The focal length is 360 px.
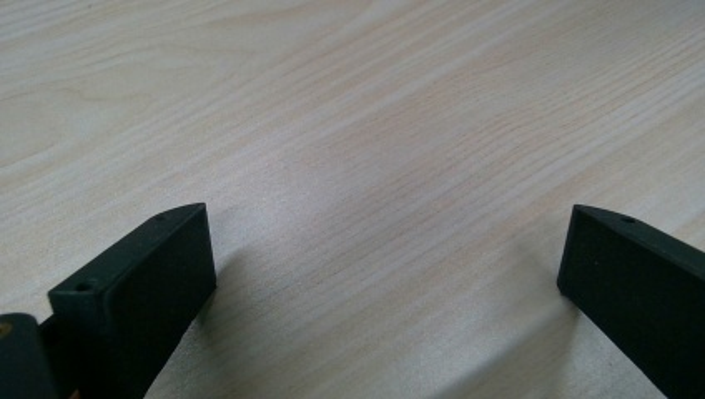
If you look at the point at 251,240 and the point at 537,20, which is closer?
the point at 251,240

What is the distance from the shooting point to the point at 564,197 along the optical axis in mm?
152

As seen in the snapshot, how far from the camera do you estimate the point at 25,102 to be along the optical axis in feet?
0.57

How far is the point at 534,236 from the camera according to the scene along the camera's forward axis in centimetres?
14.4

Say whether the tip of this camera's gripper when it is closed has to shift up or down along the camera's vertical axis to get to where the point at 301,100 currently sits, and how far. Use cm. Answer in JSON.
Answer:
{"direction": "up", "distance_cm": 5.5}

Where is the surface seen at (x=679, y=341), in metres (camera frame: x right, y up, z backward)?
(0.061, -0.027, -0.067)

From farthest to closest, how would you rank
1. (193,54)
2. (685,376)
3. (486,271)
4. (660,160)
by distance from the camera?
1. (193,54)
2. (660,160)
3. (486,271)
4. (685,376)

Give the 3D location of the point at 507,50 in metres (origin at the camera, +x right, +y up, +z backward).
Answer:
(0.082, 0.079, -0.190)

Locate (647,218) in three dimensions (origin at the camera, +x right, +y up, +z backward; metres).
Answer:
(0.122, -0.008, -0.148)

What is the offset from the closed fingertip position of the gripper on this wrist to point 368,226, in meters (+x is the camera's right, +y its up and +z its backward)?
(-0.003, -0.003, -0.032)

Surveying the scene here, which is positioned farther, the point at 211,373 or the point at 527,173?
the point at 527,173

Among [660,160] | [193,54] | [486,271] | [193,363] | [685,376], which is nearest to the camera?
[685,376]

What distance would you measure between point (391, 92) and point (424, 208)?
63 millimetres

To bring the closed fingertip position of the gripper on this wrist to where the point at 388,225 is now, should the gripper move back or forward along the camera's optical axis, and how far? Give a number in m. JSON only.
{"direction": "forward", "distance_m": 0.032}

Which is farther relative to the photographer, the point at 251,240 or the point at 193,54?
the point at 193,54

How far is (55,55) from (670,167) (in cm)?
30.2

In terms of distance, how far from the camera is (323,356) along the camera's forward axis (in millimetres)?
124

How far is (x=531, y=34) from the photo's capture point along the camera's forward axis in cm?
19.6

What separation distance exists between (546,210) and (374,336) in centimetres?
8.7

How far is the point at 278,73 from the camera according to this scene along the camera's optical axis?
0.18m

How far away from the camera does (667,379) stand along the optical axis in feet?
0.23

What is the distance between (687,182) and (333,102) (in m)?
0.16

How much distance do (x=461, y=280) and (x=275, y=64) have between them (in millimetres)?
137

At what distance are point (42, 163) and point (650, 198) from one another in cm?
26.3

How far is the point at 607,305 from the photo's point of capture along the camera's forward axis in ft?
0.28

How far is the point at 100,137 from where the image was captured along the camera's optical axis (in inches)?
6.45

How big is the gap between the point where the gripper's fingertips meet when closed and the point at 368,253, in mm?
30
